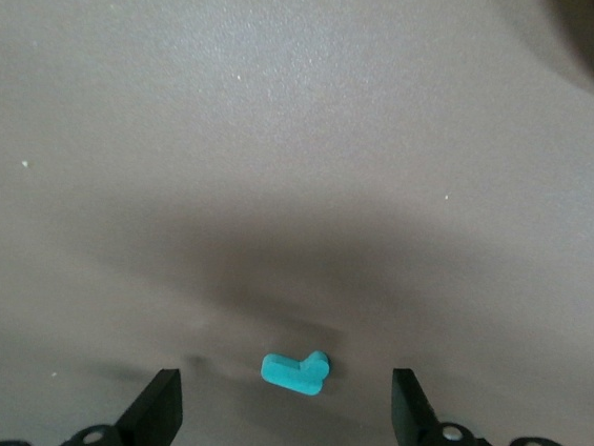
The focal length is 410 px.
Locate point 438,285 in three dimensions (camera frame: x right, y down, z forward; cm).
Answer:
(5.7, 2.5, 16.2)

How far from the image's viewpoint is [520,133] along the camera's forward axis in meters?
0.151

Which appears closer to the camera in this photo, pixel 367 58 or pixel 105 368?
pixel 367 58

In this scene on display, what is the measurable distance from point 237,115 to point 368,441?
0.484ft

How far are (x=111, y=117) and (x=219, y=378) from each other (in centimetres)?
11.1

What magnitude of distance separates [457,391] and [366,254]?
74 mm

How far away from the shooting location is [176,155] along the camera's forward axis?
15.3 centimetres

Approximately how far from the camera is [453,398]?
0.172 metres

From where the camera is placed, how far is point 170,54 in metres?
0.147

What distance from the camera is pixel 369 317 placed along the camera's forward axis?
16.5 centimetres

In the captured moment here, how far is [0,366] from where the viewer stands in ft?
0.555

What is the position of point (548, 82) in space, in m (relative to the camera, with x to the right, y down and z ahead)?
(0.094, -0.052, 0.148)

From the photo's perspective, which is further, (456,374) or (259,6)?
(456,374)

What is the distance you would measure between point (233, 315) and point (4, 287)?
0.090 metres

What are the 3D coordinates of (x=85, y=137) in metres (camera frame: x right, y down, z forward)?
(-0.078, -0.032, 0.152)

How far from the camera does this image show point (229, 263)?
161mm

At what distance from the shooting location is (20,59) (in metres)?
0.148

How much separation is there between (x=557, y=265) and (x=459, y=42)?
96 millimetres

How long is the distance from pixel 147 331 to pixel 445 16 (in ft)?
0.543

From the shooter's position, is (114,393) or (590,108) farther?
(114,393)

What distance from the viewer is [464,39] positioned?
0.477 ft
